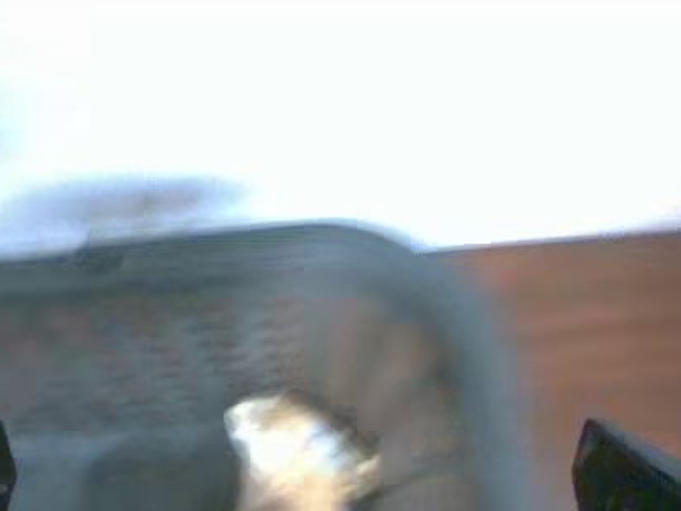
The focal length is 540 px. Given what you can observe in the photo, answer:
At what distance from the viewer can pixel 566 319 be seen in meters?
0.53

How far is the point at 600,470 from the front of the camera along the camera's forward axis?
87 millimetres

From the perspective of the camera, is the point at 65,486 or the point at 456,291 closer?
the point at 456,291

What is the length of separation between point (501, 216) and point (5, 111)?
0.41 m

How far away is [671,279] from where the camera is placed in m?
0.55

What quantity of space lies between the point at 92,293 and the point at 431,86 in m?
0.24

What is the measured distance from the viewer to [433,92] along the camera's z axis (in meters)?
0.36

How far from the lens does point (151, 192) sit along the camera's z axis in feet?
1.39

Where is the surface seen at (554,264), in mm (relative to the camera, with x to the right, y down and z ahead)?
(213, 9, 559)

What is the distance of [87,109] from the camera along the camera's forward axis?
337 mm

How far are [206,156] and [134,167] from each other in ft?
0.18

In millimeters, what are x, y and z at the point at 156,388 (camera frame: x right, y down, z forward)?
(-136, 98, 391)

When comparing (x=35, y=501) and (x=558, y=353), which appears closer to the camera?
(x=35, y=501)

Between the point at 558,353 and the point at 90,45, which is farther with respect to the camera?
the point at 558,353

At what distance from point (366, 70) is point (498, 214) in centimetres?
22.8

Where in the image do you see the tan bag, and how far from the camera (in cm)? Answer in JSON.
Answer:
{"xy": [296, 450], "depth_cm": 37.1}

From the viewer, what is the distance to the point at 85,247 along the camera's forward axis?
0.26 m

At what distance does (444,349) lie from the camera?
24.1 cm
